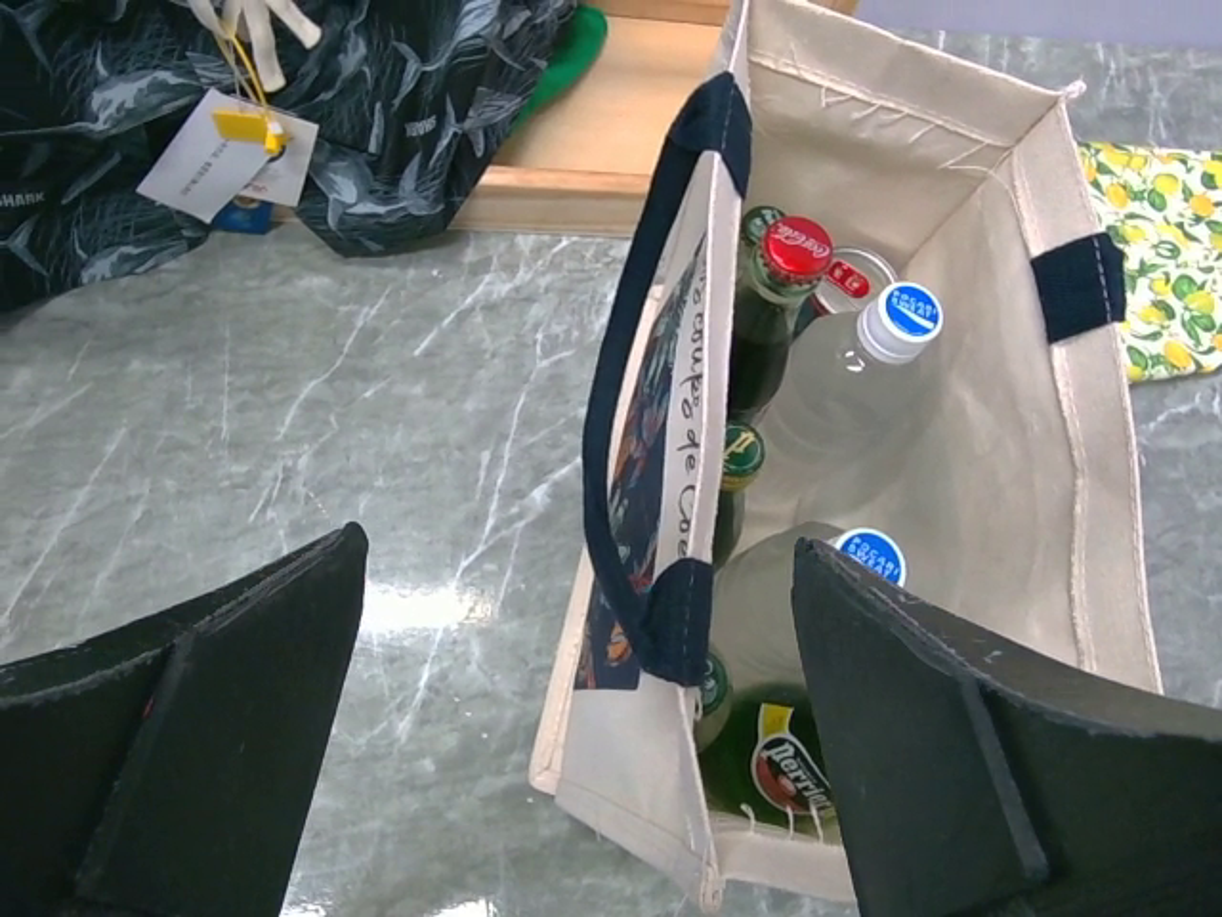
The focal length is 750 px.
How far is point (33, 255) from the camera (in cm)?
47.0
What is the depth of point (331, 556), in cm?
13.0
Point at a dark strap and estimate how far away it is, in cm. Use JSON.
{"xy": [1079, 276], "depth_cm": 28.6}
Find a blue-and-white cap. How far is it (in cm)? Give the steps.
Position in the image: (898, 325)
Endpoints: (870, 352), (929, 293)
Apparent span = √((929 - 870)² + (352 - 293)²) = 83 px
True span ≈ 3.5 cm
Distance from the camera = focal length · true span / apparent span = 750 · 3.5 / 83 = 31.6 cm
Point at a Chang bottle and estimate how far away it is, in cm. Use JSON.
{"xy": [791, 258], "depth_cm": 27.5}
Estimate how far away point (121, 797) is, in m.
0.075
